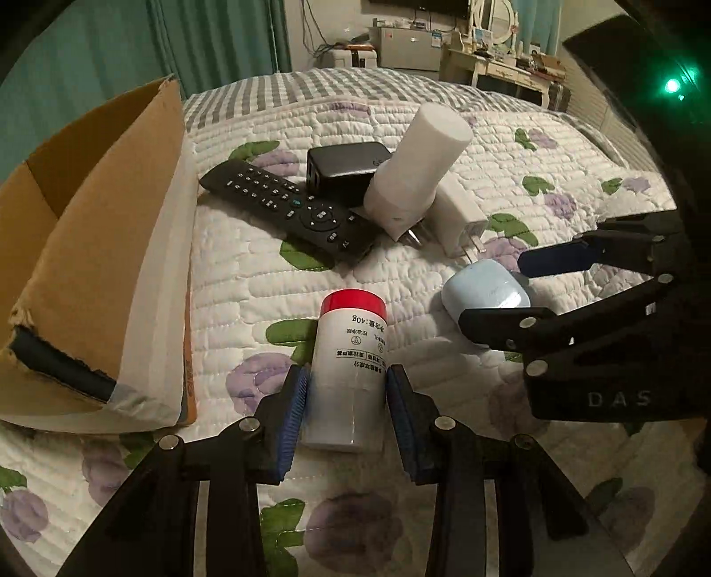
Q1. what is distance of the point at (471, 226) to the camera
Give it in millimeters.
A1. 153

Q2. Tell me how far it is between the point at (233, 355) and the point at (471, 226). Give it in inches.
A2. 6.3

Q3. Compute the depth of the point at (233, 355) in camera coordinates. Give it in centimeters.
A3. 13.8

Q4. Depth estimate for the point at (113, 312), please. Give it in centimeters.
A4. 6.3

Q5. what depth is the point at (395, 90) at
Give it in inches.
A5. 10.3

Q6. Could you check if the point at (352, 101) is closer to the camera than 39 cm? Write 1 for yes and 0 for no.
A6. 1

